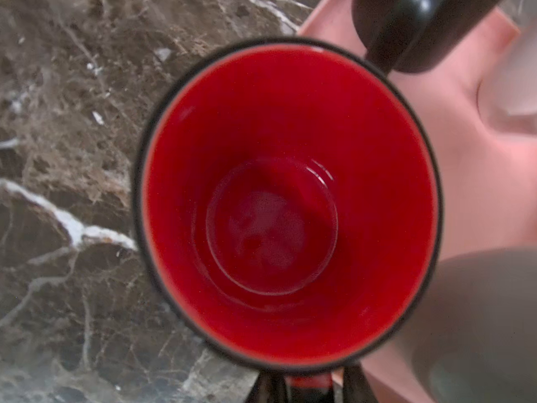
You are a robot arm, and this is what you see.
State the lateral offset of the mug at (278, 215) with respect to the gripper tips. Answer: To line the gripper up with the mug at (278, 215), it needs to move 0.5 inches to the left.
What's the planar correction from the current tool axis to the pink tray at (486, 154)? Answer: Aligning the claw with the pink tray at (486, 154) in the tool frame takes 5.2 inches to the right and 1.4 inches up.
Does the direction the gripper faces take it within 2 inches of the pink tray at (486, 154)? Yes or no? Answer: No.
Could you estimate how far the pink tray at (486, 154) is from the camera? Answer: Judging by eye, the pink tray at (486, 154) is 8.0 inches from the camera.
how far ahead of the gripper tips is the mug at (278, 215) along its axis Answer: In the pointing direction, the distance still to close between the jaws and the mug at (278, 215) is 2.3 inches.
